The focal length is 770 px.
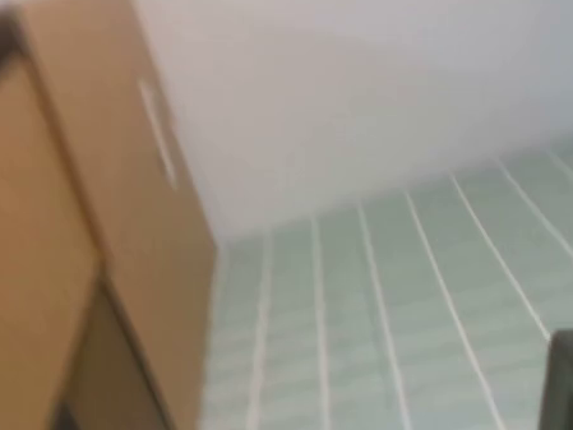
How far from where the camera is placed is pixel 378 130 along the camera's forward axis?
0.677 m

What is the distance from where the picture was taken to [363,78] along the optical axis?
2.165 ft

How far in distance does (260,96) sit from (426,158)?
0.517 feet

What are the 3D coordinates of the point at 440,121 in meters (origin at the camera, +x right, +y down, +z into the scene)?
(0.135, -0.082, 0.675)

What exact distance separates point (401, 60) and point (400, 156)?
8.4 centimetres

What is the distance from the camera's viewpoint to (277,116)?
2.198ft

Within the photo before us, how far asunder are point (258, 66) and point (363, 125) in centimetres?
10.4

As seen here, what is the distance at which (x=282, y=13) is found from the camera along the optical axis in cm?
63.8

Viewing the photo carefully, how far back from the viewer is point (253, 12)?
25.08 inches

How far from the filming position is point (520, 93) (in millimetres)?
665

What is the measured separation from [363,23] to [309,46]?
0.048m

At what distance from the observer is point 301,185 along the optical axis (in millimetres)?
692

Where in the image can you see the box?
(61, 243)

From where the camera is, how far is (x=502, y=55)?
0.653 m

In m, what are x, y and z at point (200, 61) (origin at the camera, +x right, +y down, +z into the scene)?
(-0.071, -0.128, 0.650)
